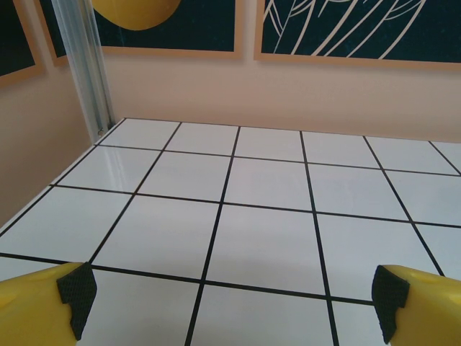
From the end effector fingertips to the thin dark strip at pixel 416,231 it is 0.265 m.
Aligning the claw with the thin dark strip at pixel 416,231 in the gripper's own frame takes 0.185 m right and 0.103 m down.
